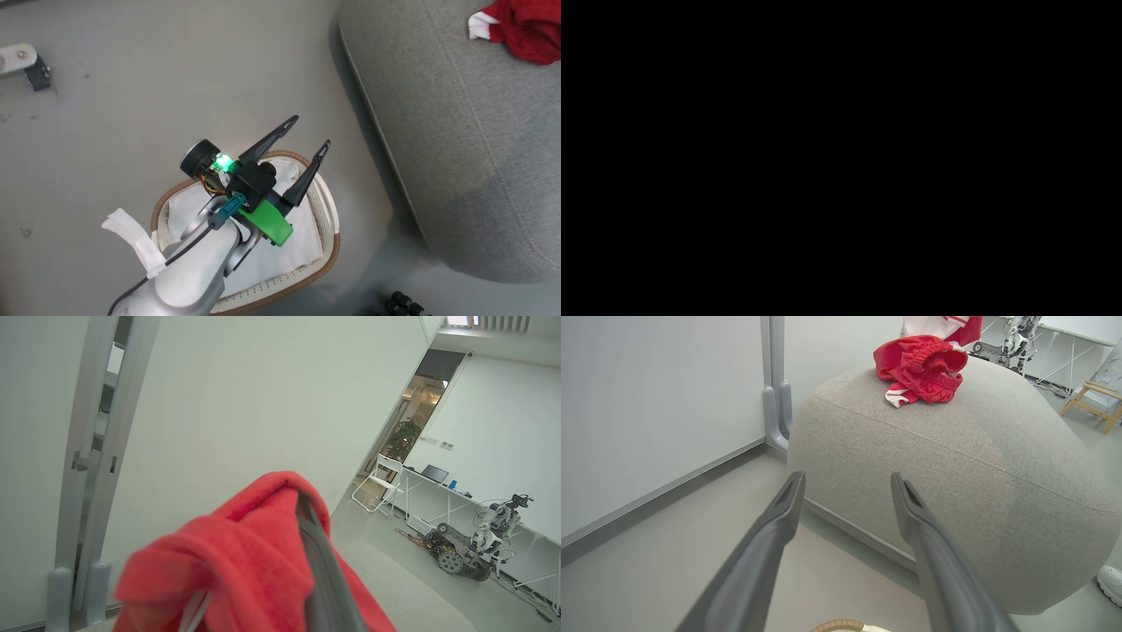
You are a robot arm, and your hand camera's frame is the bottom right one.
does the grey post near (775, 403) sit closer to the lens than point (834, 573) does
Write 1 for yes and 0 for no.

0

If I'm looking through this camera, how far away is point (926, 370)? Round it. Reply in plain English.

The depth of point (926, 370) is 33 cm.

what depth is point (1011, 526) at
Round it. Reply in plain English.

The range from the camera to point (1011, 526) is 28 cm.

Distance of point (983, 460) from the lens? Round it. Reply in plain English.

Point (983, 460) has a depth from the camera of 29 cm.

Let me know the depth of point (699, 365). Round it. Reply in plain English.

In camera coordinates, point (699, 365) has a depth of 43 cm.

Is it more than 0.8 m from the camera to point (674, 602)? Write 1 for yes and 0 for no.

0

